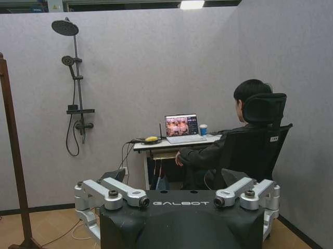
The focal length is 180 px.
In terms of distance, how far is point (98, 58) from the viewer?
1.838m

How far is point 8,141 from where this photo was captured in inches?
70.44

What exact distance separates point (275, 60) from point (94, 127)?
1.785 meters

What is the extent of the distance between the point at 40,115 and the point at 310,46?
235.3cm

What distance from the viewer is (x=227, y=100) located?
1995 mm

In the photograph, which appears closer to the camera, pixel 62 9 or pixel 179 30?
pixel 179 30

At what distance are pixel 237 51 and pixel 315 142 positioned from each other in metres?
1.227

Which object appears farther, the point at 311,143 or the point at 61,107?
the point at 61,107

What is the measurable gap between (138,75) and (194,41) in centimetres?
70.0

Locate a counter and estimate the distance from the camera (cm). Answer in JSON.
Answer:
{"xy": [164, 143], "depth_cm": 163.2}

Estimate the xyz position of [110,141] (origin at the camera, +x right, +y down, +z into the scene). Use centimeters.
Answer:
(-59.3, 25.0, 189.5)

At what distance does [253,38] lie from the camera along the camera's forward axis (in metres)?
1.736

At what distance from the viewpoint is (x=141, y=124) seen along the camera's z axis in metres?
1.916

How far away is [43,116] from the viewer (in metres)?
1.818

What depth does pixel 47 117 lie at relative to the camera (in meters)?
1.823

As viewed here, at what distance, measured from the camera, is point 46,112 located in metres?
1.818

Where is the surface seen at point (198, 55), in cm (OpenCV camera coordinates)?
(34.3, -67.3, 193.8)

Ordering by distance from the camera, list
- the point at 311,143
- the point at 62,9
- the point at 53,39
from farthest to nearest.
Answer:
the point at 62,9 → the point at 53,39 → the point at 311,143
